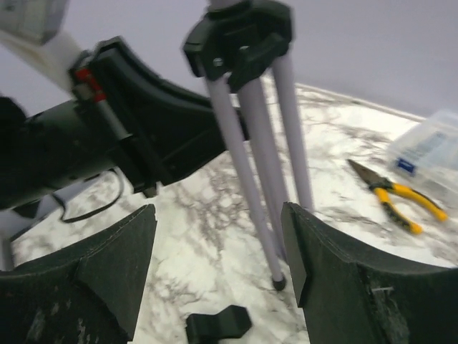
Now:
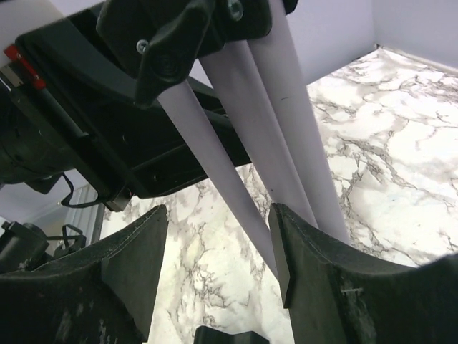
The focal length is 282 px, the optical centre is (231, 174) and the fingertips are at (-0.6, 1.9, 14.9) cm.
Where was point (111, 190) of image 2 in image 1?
[145, 180]
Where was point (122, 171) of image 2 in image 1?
[152, 163]
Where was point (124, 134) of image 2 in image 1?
[153, 135]
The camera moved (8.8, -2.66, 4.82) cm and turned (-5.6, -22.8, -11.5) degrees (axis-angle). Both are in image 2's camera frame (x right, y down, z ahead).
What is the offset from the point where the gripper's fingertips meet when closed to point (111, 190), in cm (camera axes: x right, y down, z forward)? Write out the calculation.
Same point in image 1: (145, 180)
Lens distortion: small
With the camera's turn undone = (145, 180) rotated by (5.6, 22.8, 11.5) degrees = (262, 147)
Disparity in x = 262 - 111 = 151 px
Pixels from centre = 262 - 231 = 31 px
Depth = (focal length × move right - pixels from centre × move ahead) / disparity = (282 × 8.8 - 31 × 4.82) / 151 = (2481.6 - 149.42) / 151 = 2332.18 / 151 = 15.4 cm
Right of the camera = (x - centre x) × depth / focal length = (111 - 231) × 15.4 / 282 = -6.6 cm
Down from the camera = (y - centre y) × depth / focal length = (190 - 174) × 15.4 / 282 = 0.9 cm
Offset = (right, down, depth) - fingertips = (-6.6, 0.9, 15.4) - (-0.6, 1.9, 14.9) = (-6.0, -1.0, 0.5) cm
Is that point where the fingertips would close? no
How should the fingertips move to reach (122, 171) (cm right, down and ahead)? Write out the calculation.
Same point in image 1: (152, 163)
Lens distortion: small
With the camera's turn undone = (152, 163) rotated by (5.6, 22.8, 11.5) degrees = (272, 132)
Disparity in x = 272 - 122 = 150 px
Pixels from centre = 272 - 231 = 41 px
Depth = (focal length × move right - pixels from centre × move ahead) / disparity = (282 × 8.8 - 41 × 4.82) / 150 = (2481.6 - 197.62) / 150 = 2283.98 / 150 = 15.2 cm
Right of the camera = (x - centre x) × depth / focal length = (122 - 231) × 15.2 / 282 = -5.9 cm
Down from the camera = (y - centre y) × depth / focal length = (171 - 174) × 15.2 / 282 = -0.2 cm
Offset = (right, down, depth) - fingertips = (-5.9, -0.2, 15.2) - (-0.6, 1.9, 14.9) = (-5.3, -2.1, 0.3) cm
Is that point where the fingertips would close? no
